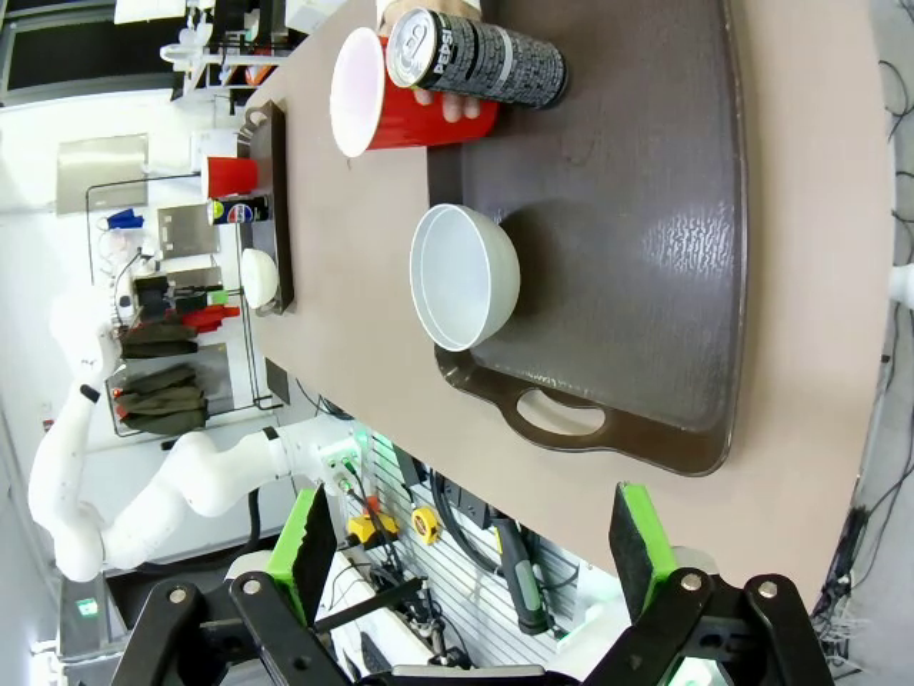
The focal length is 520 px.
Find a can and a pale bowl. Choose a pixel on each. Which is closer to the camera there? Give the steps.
Can: at (479, 55), depth: about 27.6 cm
Pale bowl: at (464, 276), depth: about 44.0 cm
Compare the depths: 27.6 < 44.0
Answer: can
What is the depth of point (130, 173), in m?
3.225
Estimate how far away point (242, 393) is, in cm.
435.4
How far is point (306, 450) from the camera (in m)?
1.046
